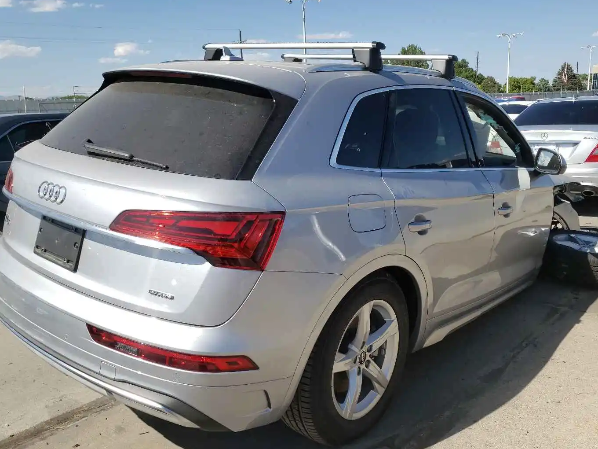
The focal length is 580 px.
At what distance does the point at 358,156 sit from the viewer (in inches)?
107

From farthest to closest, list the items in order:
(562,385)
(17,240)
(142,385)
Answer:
(562,385), (17,240), (142,385)

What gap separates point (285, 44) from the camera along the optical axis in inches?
138

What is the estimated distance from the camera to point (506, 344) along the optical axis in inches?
157

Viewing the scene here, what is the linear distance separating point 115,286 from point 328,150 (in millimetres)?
1048

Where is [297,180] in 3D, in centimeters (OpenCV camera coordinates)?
(0, -18, 234)

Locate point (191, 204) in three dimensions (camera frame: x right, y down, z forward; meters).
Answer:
(-0.39, -0.07, 2.10)

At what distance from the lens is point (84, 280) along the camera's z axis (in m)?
2.34

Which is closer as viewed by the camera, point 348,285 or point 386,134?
point 348,285

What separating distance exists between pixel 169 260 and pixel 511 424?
2.02 m

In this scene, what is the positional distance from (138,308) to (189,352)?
27cm

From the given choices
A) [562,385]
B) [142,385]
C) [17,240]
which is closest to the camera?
[142,385]

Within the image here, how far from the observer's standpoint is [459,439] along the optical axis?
2.88m

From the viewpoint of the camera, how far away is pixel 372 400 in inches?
113

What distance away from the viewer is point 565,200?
19.3 feet

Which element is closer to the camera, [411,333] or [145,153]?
[145,153]

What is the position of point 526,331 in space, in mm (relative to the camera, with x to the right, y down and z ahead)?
(1648, 777, 4210)

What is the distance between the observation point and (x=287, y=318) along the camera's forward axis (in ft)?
7.32

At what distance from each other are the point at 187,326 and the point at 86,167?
0.87 metres

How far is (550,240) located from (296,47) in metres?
3.11

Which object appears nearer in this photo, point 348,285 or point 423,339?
point 348,285

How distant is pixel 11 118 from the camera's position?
217 inches

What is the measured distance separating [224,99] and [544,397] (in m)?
2.41
